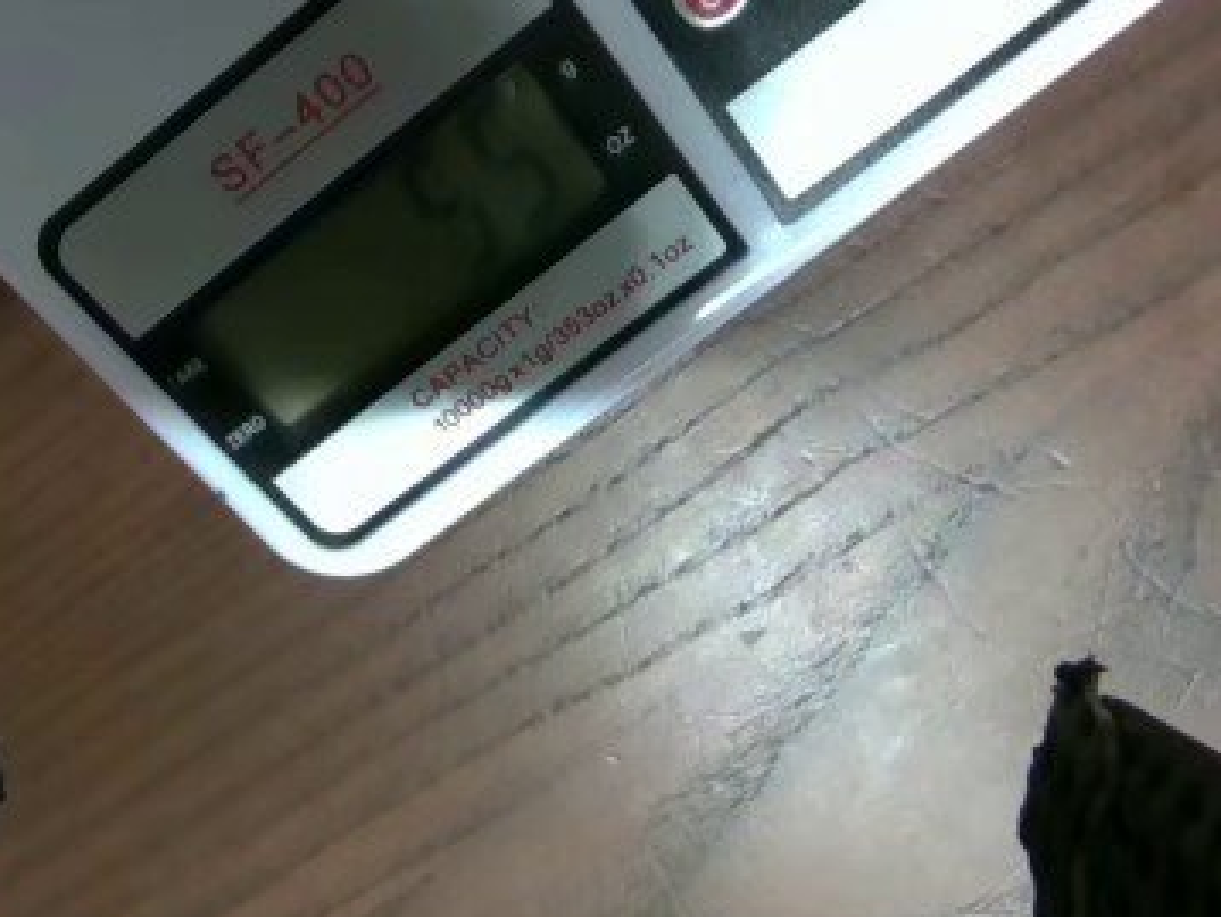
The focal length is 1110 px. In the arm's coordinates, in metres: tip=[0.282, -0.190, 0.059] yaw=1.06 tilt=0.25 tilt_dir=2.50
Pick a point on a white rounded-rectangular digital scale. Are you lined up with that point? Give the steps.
White rounded-rectangular digital scale: pixel (400, 93)
Going straight down, the gripper lands at: (496, 497)
Gap right in the picture ≈ -0.012 m
Gap up in the picture ≈ 0.058 m
Picture right, in the arm's axes = (cos(yaw), sin(yaw)) = (cos(1.06), sin(1.06)) = (0.489, 0.872)
Picture up, in the arm's axes = (-sin(yaw), cos(yaw)) = (-0.872, 0.489)
Move = gap right × picture right + gap up × picture up = -0.012 × (0.489, 0.872) + 0.058 × (-0.872, 0.489) = (-0.056, 0.018) m
New position = tip + move = (0.282, -0.190) + (-0.056, 0.018) = (0.226, -0.172) m
Distance to move = √((-0.056)² + 0.018²) = 0.059 m
Lined up (within 0.02 m)? 0.059 ≥ 0.02, so no
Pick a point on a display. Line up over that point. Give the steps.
Display: pixel (462, 209)
Going straight down, the gripper lands at: (496, 497)
Gap right in the picture ≈ -0.005 m
Gap up in the picture ≈ 0.043 m
Picture right, in the arm's axes = (cos(yaw), sin(yaw)) = (cos(1.06), sin(1.06)) = (0.489, 0.872)
Picture up, in the arm's axes = (-sin(yaw), cos(yaw)) = (-0.872, 0.489)
Move = gap right × picture right + gap up × picture up = -0.005 × (0.489, 0.872) + 0.043 × (-0.872, 0.489) = (-0.040, 0.017) m
New position = tip + move = (0.282, -0.190) + (-0.040, 0.017) = (0.242, -0.173) m
Distance to move = √((-0.040)² + 0.017²) = 0.043 m
Lined up already (within 0.02 m)? 0.043 ≥ 0.02, so no
